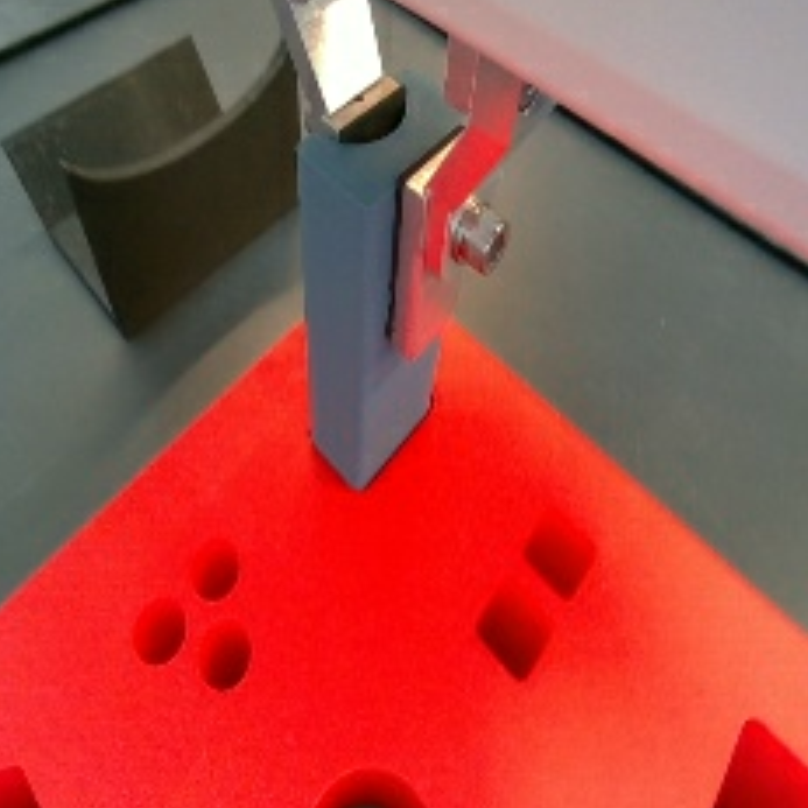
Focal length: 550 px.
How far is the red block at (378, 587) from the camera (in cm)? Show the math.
Physical size ≈ 21.8 cm
Opposite edges: (26, 587), (746, 587)
Size in pixels = 746 - 26 = 720 px
Depth = focal length · physical size / size in pixels = 550 · 21.8 / 720 = 16.7 cm
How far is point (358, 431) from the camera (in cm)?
16.5
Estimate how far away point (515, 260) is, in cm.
29.9
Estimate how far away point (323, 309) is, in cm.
14.7
